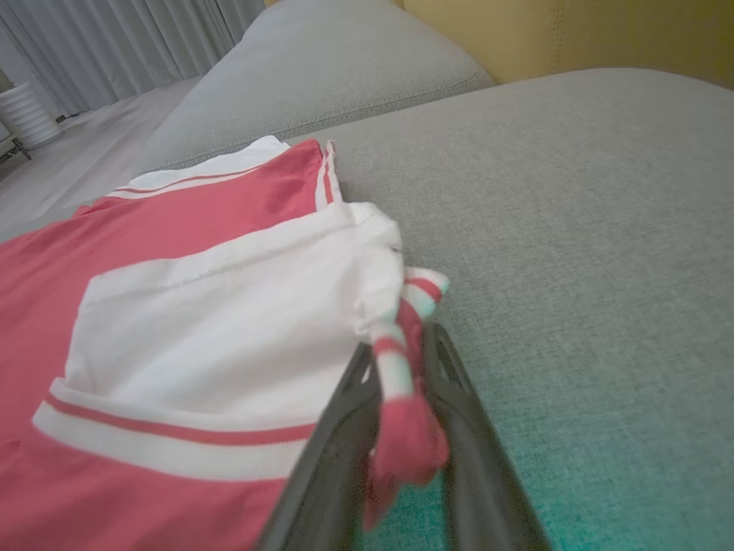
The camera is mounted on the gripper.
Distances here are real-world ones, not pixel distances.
1. What is the Euclidean distance between pixel (716, 50) and pixel (89, 315)? Write numbers in words.
Sixty-nine centimetres
2. How far is pixel (566, 282) away from pixel (101, 174)? Write numbers in words.
Two hundred seventeen centimetres
3. Pick the nearer of pixel (89, 315) and pixel (716, 50).
Pixel (89, 315)
4. What is the true 3D distance from pixel (515, 262) to pixel (136, 140)? Write numbers in words.
Two hundred forty-eight centimetres
5. hey which is further back, pixel (628, 262) or pixel (136, 140)
Pixel (136, 140)
6. Guess how far pixel (515, 262) is from the lens. Write numbers in words.
Sixteen centimetres
7. Please report the distance between the lens and pixel (566, 282). Write numbers in words.
Fourteen centimetres
8. Find the depth of pixel (101, 174). Write numbers in words.
One hundred eighty-four centimetres
